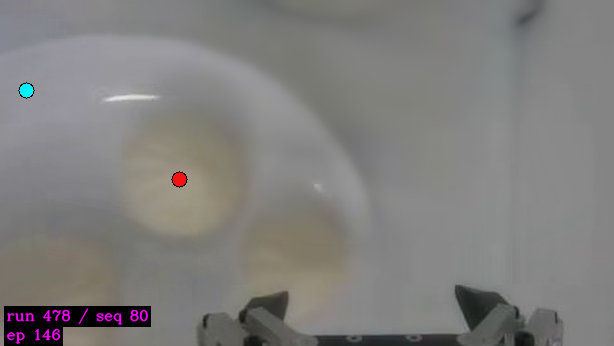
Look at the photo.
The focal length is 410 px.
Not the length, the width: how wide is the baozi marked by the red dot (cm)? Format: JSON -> {"result_cm": 7.9}
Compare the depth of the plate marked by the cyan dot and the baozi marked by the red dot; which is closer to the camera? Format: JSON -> {"result": "plate"}
